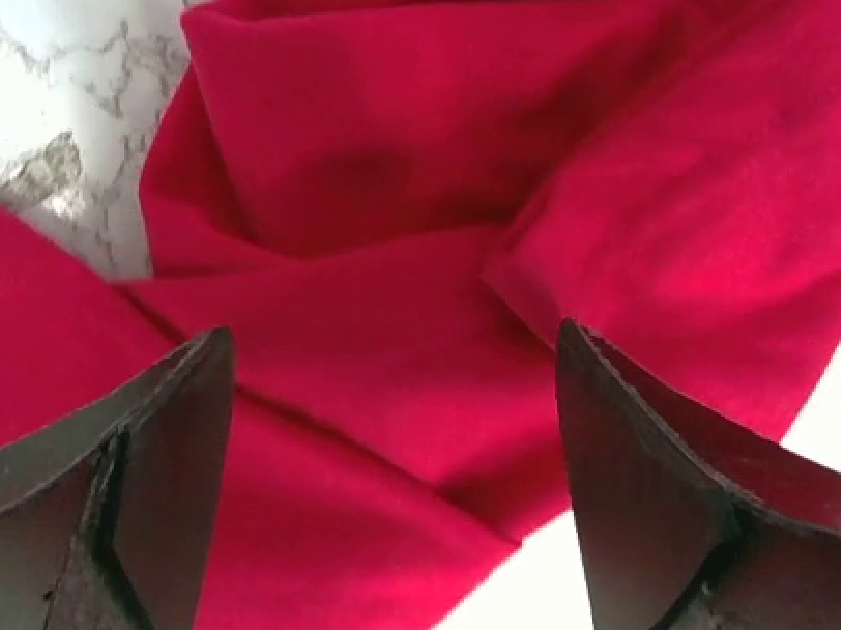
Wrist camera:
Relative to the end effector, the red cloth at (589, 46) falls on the right.
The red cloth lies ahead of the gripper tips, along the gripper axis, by 4.6 cm.
